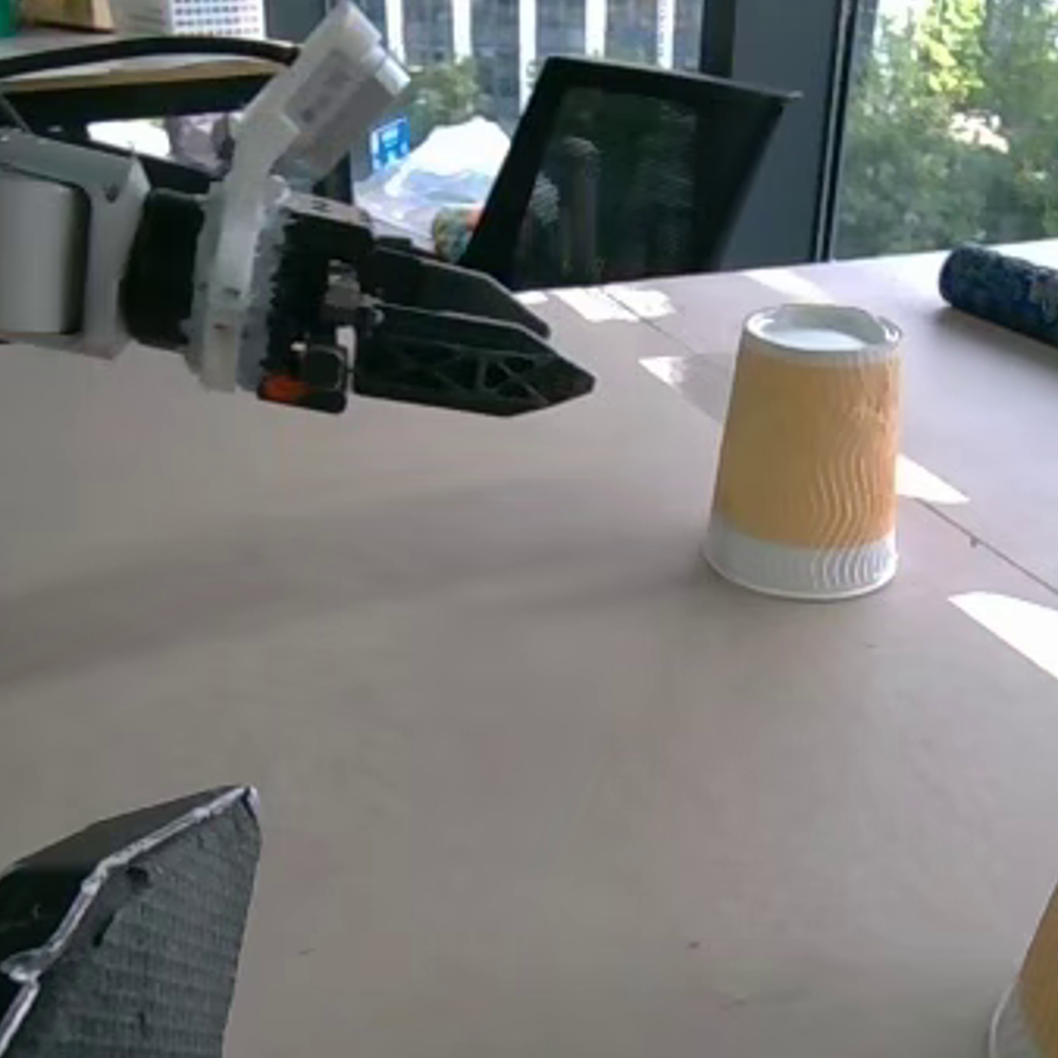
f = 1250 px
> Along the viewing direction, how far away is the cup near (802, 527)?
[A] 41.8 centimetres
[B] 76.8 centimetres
[A] 41.8 centimetres
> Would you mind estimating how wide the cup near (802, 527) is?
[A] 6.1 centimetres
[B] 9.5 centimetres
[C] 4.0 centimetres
[A] 6.1 centimetres
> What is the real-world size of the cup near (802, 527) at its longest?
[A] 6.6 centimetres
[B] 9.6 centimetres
[B] 9.6 centimetres
